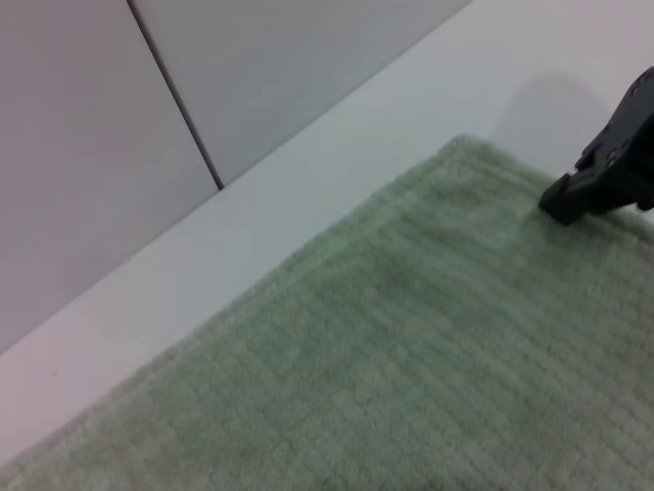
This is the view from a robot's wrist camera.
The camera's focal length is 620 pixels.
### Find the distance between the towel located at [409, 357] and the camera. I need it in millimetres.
Around 300 millimeters

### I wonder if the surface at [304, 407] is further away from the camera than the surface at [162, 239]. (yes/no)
No

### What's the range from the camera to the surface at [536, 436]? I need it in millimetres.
Around 263 millimeters

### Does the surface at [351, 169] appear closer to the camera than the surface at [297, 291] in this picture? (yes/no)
No

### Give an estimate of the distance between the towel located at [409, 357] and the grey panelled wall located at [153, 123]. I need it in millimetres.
Around 200 millimeters

